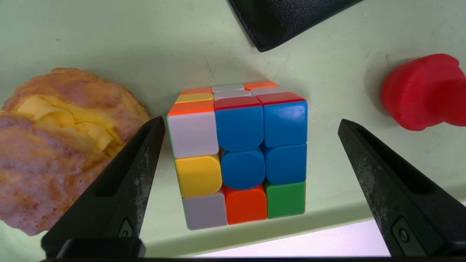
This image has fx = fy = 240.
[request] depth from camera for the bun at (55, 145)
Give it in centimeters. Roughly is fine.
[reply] The bun at (55, 145) appears at a camera distance of 9 cm.
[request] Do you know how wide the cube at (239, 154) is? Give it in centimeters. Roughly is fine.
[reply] In reality, the cube at (239, 154) is 2 cm wide.
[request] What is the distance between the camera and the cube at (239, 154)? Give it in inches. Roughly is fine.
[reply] The camera is separated from the cube at (239, 154) by 4 in.
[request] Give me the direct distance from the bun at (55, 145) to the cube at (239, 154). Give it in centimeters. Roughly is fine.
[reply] Straight-line distance, the bun at (55, 145) to the cube at (239, 154): 7 cm.
